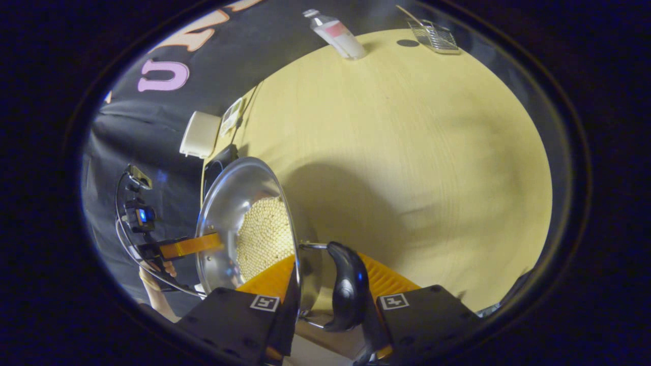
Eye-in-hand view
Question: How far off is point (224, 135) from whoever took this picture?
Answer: 54.7 centimetres.

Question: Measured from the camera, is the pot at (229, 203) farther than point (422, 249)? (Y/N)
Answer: Y

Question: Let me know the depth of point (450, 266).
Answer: The depth is 14.6 centimetres.

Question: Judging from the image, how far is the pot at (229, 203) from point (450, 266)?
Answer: Close to 36.3 centimetres.

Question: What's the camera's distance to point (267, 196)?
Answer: About 23.6 centimetres from the camera.

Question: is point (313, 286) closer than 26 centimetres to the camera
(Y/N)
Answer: Y

